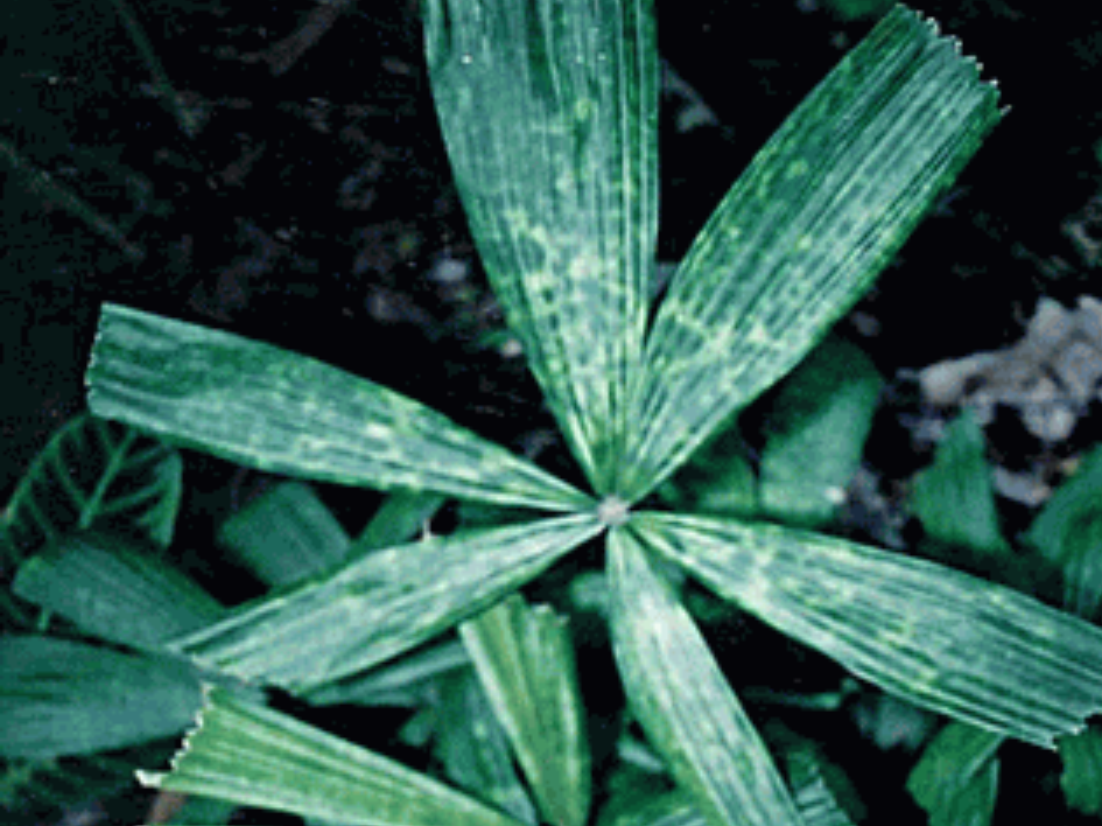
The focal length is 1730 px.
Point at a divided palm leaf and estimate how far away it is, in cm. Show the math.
Position in the image: (627, 386)
Endpoints: (428, 50), (1047, 743)
Size in pixels = √((1047 − 428)² + (743 − 50)²) = 929 px
Actual size ≈ 42.7 cm
Depth = focal length × actual size ÷ size in pixels = 1730 × 42.7 ÷ 929 = 79.5 cm
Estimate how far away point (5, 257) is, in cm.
114.5
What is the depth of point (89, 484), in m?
1.063
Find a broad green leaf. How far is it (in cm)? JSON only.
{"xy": [557, 159], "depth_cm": 78.6}
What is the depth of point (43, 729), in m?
0.995
